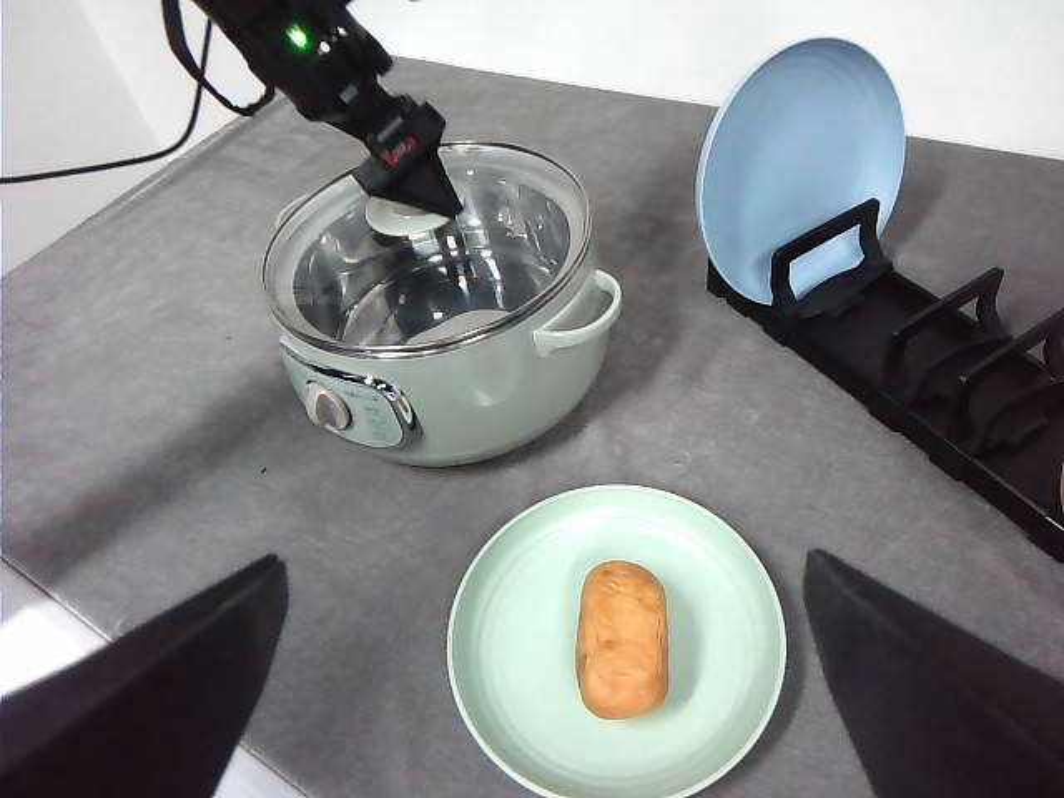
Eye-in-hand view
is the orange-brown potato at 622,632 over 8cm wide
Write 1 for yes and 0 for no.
0
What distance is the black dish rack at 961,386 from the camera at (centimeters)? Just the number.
47.8
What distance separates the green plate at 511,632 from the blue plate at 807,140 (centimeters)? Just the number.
43.6
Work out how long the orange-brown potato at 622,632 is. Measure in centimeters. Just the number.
8.7
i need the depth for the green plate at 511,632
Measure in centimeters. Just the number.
47.2
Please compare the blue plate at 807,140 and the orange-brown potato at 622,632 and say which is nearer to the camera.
orange-brown potato
